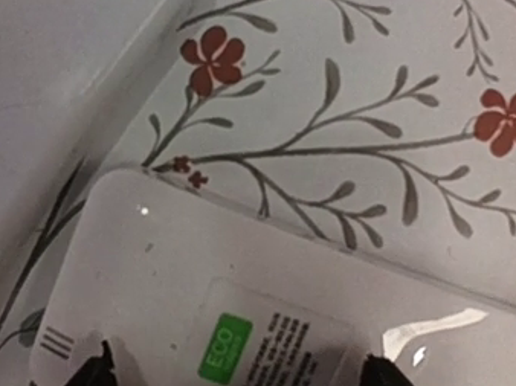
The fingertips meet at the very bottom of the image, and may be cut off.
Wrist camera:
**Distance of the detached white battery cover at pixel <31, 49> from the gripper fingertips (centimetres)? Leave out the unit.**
7.9

